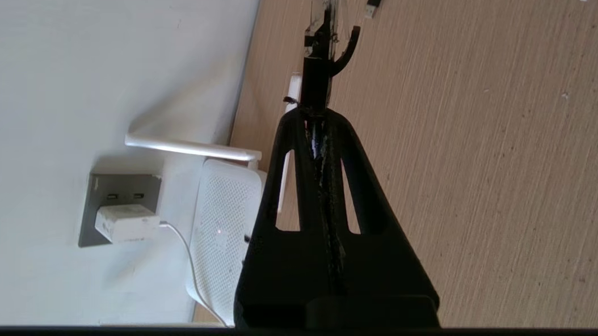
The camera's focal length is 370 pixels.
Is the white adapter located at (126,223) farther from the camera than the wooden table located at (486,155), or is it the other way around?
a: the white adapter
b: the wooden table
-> a
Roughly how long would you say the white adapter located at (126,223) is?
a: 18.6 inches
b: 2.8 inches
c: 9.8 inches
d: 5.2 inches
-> b
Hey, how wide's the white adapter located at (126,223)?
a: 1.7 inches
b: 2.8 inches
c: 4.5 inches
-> a
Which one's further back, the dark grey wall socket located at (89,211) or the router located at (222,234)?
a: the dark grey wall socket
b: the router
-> b
